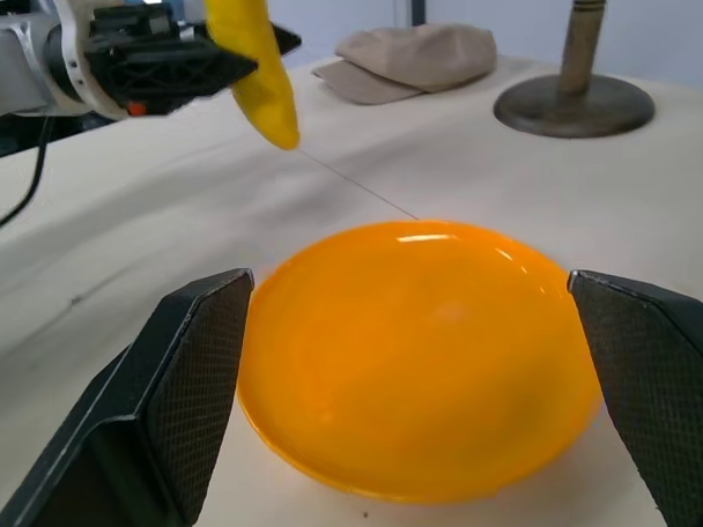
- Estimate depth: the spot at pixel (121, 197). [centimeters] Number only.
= 46.4
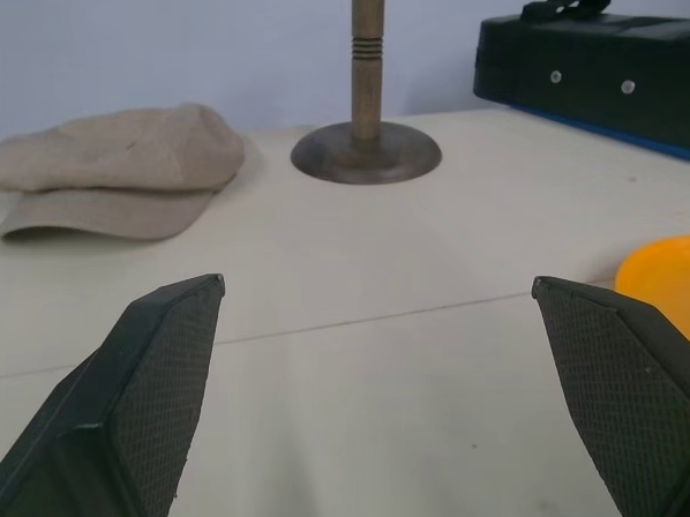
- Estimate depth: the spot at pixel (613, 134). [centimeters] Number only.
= 52.0
